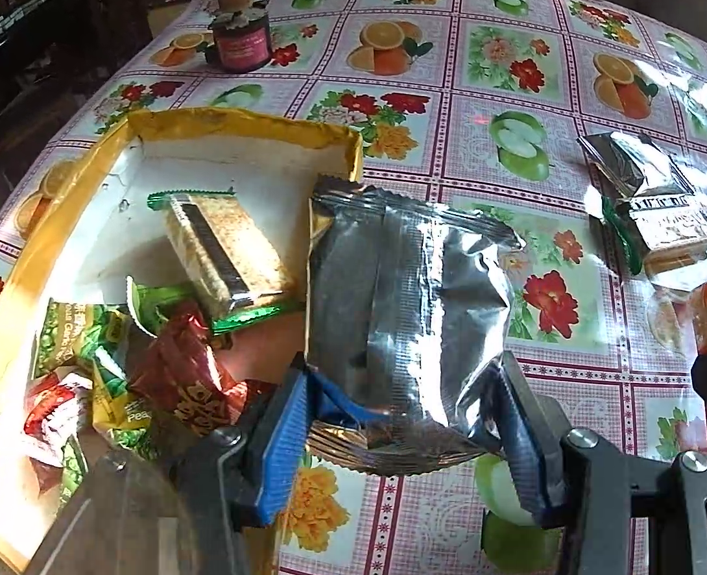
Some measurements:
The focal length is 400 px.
The spot at column 497, row 421 is how far from the camera? I need it in centimetres.
9.8 cm

Depth to the spot at column 167, row 438, please. I need it in centimetres.
14.8 cm

Depth estimate for the tablecloth at column 419, row 106, please. I need it in centimetres.
29.8 cm

If I'm looking through this camera, how far away is the spot at column 280, row 191? I need it in centimetres.
25.2 cm

What distance separates the spot at column 638, row 85 from the camera? I need it in centimetres.
29.0 cm

